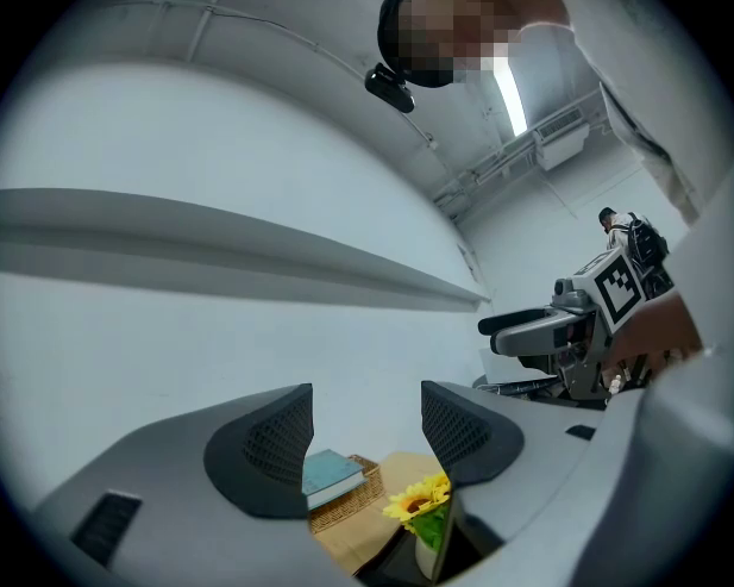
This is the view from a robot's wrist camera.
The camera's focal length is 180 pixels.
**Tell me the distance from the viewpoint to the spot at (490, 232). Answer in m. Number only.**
2.676

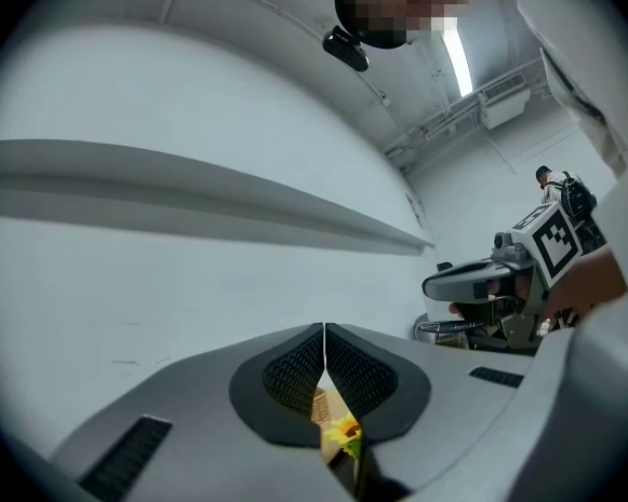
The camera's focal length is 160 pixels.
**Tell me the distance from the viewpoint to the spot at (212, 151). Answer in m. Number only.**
0.387

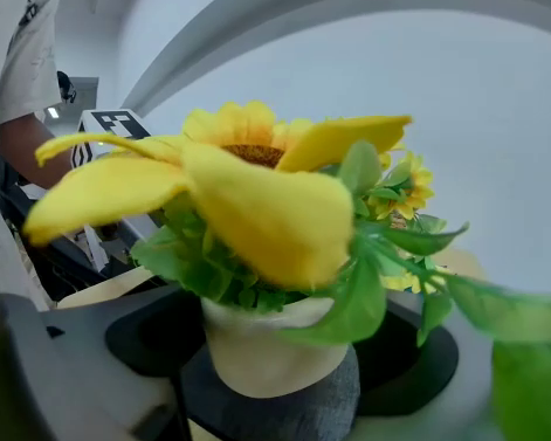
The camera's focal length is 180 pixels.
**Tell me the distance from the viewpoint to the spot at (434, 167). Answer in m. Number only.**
0.320

